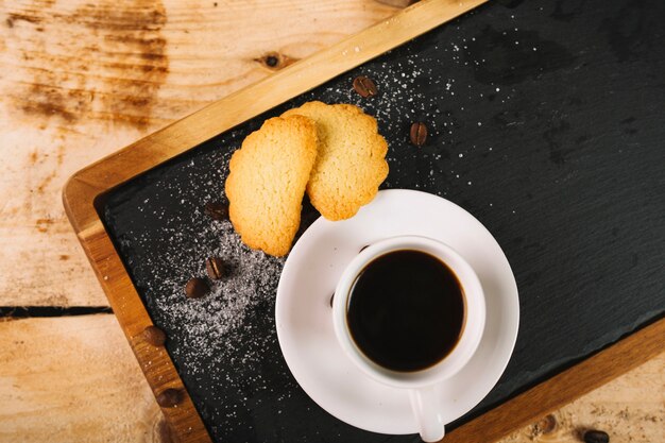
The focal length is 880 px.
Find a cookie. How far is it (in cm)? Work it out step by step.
Position in the image: (271, 183)
Edge pixels: (255, 248), (287, 117)
Apparent size = √((287 − 255)² + (248 − 117)²) = 135 px
Actual size ≈ 6.6 cm
Depth = focal length × actual size ÷ apparent size = 880 × 6.6 ÷ 135 = 43.0 cm
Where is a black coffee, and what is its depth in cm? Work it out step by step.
Position in the image: (406, 310)
Edge pixels: (397, 370), (415, 251)
Apparent size = √((415 − 397)² + (370 − 251)²) = 120 px
Actual size ≈ 5.9 cm
Depth = focal length × actual size ÷ apparent size = 880 × 5.9 ÷ 120 = 43.3 cm
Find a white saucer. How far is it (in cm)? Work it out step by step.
Position in the image: (318, 319)
Edge pixels: (286, 361), (500, 251)
Apparent size = √((500 − 286)² + (361 − 251)²) = 241 px
Actual size ≈ 11.8 cm
Depth = focal length × actual size ÷ apparent size = 880 × 11.8 ÷ 241 = 43.1 cm
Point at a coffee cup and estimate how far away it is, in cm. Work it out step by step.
Position in the image: (411, 319)
Edge pixels: (392, 238), (435, 440)
Apparent size = √((435 − 392)² + (440 − 238)²) = 207 px
Actual size ≈ 10.1 cm
Depth = focal length × actual size ÷ apparent size = 880 × 10.1 ÷ 207 = 42.9 cm
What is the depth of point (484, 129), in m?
0.464
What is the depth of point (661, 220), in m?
0.471
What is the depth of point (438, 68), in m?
0.464
